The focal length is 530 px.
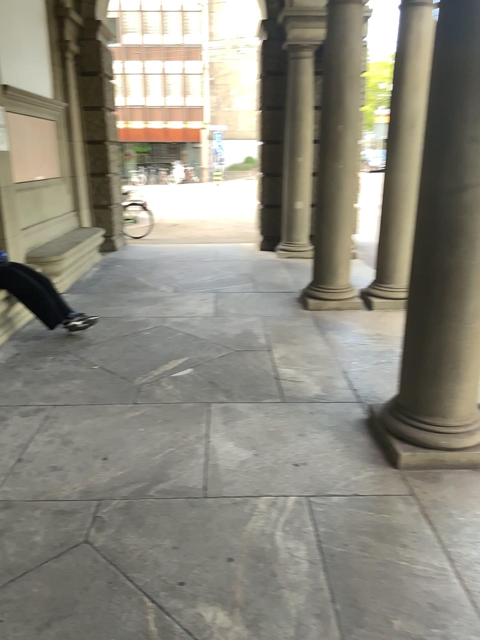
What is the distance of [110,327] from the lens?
491 cm

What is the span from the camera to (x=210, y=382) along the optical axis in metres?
3.79

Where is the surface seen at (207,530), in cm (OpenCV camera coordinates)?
(-14, 94, 231)

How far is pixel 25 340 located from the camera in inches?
183

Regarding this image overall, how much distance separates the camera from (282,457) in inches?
113

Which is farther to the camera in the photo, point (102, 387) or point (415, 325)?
point (102, 387)

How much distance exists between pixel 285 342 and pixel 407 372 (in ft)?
6.06

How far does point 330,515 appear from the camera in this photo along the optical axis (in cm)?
241

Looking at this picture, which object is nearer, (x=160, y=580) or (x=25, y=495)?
(x=160, y=580)

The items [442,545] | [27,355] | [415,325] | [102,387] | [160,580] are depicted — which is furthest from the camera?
[27,355]

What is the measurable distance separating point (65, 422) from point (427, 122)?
102 inches

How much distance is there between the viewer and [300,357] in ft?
14.0

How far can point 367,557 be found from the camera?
2158 millimetres

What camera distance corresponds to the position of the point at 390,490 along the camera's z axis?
2.60 metres

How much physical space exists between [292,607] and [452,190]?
1.91 meters

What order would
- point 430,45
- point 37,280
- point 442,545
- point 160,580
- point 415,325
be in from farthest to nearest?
1. point 37,280
2. point 415,325
3. point 430,45
4. point 442,545
5. point 160,580

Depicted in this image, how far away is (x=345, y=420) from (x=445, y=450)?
0.65 meters

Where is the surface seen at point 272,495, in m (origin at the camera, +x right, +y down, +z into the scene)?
(0.16, 0.87, 2.56)

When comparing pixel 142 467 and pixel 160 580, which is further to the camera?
pixel 142 467

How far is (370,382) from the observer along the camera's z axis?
12.6 ft

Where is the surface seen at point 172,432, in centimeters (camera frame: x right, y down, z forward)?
(-39, 70, 312)

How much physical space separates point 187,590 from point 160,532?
1.14ft

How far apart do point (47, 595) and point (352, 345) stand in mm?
3219
